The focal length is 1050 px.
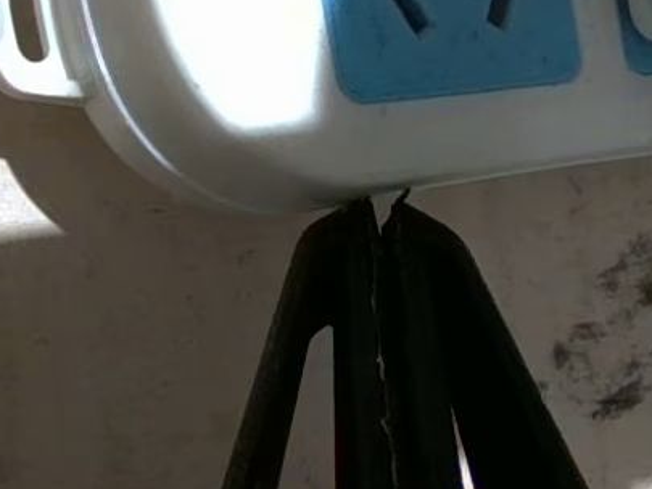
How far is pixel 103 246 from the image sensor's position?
0.455ft

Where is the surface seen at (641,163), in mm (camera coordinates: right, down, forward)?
(56, -14, 191)

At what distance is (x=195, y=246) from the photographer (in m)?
0.14

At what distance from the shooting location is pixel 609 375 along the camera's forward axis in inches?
7.19

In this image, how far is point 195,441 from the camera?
0.14 meters

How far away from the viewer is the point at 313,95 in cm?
10.7

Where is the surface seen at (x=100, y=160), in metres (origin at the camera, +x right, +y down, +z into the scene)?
(-0.030, -0.011, 0.140)

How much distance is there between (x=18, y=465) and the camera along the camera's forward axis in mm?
129

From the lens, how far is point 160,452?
139 millimetres

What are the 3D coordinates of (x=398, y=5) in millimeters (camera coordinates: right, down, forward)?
(8, -25, 113)

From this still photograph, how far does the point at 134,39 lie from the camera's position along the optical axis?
10.4 centimetres

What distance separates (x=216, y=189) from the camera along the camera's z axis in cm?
11.4

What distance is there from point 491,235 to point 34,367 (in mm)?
77
